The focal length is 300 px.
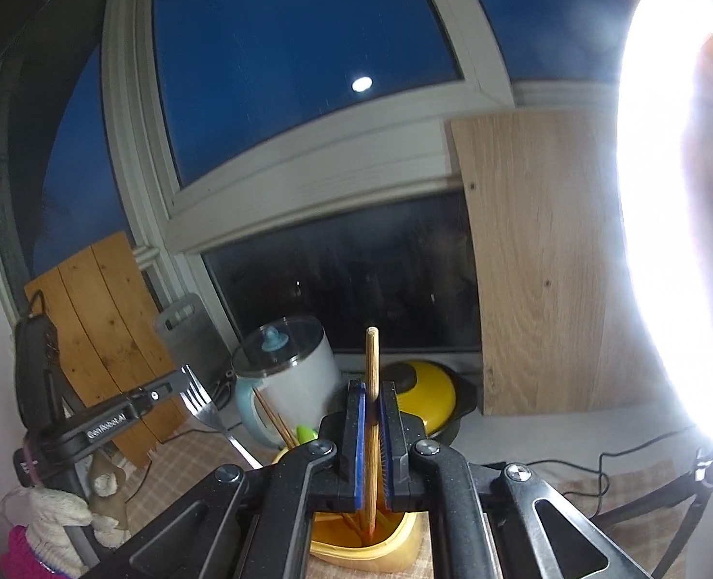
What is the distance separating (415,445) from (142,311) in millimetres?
660

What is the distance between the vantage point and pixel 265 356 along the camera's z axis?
0.443m

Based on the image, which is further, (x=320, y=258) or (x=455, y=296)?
(x=320, y=258)

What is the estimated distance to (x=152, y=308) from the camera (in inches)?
21.59

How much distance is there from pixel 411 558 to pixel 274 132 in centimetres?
60.7

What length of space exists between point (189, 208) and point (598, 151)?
68.9 centimetres

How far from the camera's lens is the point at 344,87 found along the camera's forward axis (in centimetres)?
36.0

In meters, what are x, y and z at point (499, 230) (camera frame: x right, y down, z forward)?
(0.164, -0.071, 0.312)

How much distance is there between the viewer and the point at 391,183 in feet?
1.220

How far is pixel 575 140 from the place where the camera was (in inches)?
9.26

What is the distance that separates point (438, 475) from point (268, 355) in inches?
16.43

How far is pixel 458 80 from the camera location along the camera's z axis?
0.980 ft

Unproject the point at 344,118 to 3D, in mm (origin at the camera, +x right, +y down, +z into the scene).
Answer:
(-18, -234, 357)

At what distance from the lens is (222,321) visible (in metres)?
0.707

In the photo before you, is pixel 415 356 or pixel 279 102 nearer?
pixel 279 102

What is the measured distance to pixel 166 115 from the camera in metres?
0.483

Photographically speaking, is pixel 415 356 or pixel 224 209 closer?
pixel 224 209
